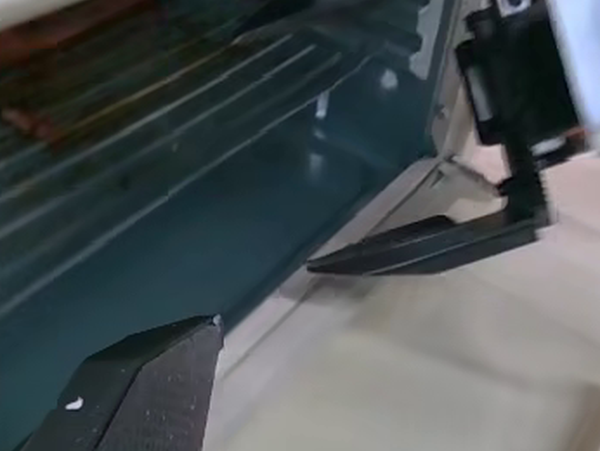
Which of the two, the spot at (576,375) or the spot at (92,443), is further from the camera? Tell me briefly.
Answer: The spot at (576,375).
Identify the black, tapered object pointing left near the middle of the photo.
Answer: a gripper finger
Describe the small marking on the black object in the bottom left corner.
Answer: a small white spot
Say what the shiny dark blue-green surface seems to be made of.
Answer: It seems to be made of smooth metal, possibly with a painted or enamel coating.
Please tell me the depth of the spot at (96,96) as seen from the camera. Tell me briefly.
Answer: Roughly 29.7 cm.
